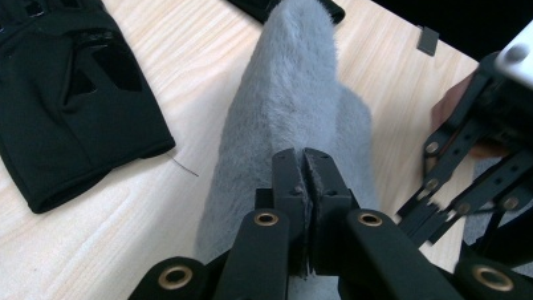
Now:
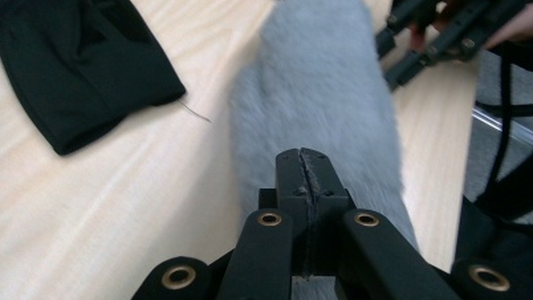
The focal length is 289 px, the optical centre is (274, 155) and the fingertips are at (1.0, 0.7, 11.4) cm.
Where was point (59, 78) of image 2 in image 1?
[42, 129]
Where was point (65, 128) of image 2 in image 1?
[43, 184]
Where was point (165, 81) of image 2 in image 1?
[153, 131]
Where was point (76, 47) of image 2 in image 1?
[63, 95]
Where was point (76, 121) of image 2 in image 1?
[55, 177]
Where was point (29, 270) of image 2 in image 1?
out of view
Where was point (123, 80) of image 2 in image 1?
[110, 132]
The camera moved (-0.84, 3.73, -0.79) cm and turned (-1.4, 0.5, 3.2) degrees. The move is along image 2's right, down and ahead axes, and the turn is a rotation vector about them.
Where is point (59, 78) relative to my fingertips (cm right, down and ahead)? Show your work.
In image 1: (42, 129)
Lens distortion: small
Without the rotation = (42, 129) rotated by (1.4, -0.5, -3.2) degrees = (36, 135)
Shift in y = 135 − 78 = 57 px
Pixels from centre = 135 − 155 = -20 px
Depth = (focal length × move down − pixels from centre × move ahead) / shift = (289 × 3.73 − (-20) × (-0.79)) / 57 = (1077.97 − 15.8) / 57 = 1062.17 / 57 = 18.6 cm
Right of the camera ≈ -14.1 cm
Down from the camera ≈ -5.0 cm
From the fingertips = (right, down, depth) − fingertips = (-14.1, -5.0, 18.6) − (1.0, 0.7, 11.4) = (-15.1, -5.7, 7.2) cm
Between the fingers? no
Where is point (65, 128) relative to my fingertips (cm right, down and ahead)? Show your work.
In image 1: (43, 184)
Lens distortion: small
Without the rotation = (43, 184) rotated by (1.4, -0.5, -3.2) degrees = (41, 190)
Shift in y = 190 − 128 = 62 px
Pixels from centre = 190 − 155 = 35 px
Depth = (focal length × move down − pixels from centre × move ahead) / shift = (289 × 3.73 − 35 × (-0.79)) / 62 = (1077.97 − (-27.65)) / 62 = 1105.62 / 62 = 17.8 cm
Right of the camera ≈ -13.0 cm
Down from the camera ≈ -1.7 cm
From the fingertips = (right, down, depth) − fingertips = (-13.0, -1.7, 17.8) − (1.0, 0.7, 11.4) = (-14.0, -2.4, 6.4) cm
Between the fingers? no
